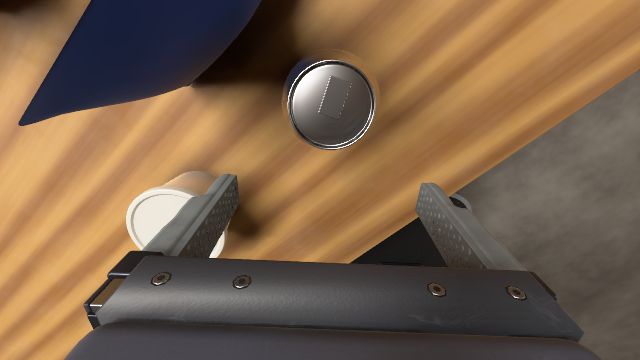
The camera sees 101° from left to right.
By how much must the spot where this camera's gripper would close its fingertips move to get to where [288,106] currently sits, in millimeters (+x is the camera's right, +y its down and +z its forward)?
(-25, -55, 4)

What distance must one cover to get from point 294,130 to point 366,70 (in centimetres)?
6.1

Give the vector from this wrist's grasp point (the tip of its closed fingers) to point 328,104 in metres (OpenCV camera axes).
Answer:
(0.000, -0.056, 0.005)

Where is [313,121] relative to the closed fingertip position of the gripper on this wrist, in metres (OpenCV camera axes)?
(-0.009, -0.047, 0.011)

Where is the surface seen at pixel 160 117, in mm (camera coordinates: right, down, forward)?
(-182, -71, 301)

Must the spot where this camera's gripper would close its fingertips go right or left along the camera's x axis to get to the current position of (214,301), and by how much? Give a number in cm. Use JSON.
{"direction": "left", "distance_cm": 3.0}

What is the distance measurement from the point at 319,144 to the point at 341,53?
2.31 inches

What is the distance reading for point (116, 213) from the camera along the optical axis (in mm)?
357

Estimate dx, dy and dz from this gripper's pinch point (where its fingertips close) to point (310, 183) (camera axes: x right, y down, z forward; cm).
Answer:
(-1.7, -0.3, 17.2)

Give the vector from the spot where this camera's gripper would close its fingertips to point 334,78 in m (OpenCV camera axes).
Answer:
(0.004, -0.070, -0.002)

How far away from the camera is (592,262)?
1.42m

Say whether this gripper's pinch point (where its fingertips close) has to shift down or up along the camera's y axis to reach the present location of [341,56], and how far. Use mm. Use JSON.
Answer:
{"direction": "up", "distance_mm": 84}

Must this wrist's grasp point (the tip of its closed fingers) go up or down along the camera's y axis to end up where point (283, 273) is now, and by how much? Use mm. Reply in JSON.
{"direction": "down", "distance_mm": 17}

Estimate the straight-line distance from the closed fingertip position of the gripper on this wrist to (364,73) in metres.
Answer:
0.08

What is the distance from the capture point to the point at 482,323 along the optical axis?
6.0 cm

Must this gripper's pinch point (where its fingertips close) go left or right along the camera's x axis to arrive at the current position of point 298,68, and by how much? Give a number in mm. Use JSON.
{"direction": "left", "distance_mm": 19}

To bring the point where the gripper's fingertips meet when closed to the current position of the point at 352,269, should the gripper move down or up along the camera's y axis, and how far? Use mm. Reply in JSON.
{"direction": "down", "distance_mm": 17}

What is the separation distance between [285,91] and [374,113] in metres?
0.06

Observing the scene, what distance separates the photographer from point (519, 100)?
29.0 cm

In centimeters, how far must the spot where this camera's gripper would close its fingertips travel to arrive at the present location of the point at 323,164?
16.3
